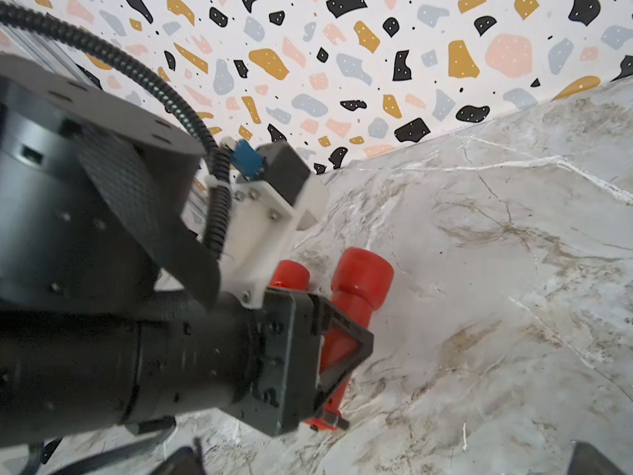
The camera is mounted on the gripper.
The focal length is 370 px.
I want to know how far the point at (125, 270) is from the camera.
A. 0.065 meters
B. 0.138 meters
B.
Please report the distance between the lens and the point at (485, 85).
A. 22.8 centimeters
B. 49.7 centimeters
B.
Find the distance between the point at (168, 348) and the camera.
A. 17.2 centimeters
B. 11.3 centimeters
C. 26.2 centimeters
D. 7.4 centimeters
A.
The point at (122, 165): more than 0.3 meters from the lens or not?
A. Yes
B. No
B.
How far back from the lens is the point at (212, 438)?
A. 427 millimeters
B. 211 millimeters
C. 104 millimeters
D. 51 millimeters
A.
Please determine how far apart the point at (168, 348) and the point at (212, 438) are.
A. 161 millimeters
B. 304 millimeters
B.
